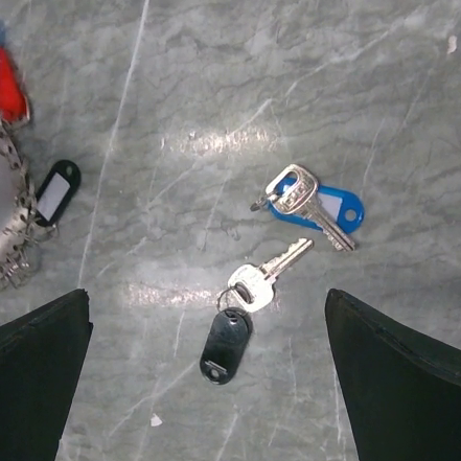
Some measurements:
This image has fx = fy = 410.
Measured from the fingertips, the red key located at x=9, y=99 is 8.0 inches away.
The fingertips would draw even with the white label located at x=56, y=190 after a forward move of 4.5 inches.
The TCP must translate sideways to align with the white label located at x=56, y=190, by 4.0 inches left.
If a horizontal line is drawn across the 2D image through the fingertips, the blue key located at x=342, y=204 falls above it.
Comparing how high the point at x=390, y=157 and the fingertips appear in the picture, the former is higher.
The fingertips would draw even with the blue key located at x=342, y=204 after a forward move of 2.6 inches.
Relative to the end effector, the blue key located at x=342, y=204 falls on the right.
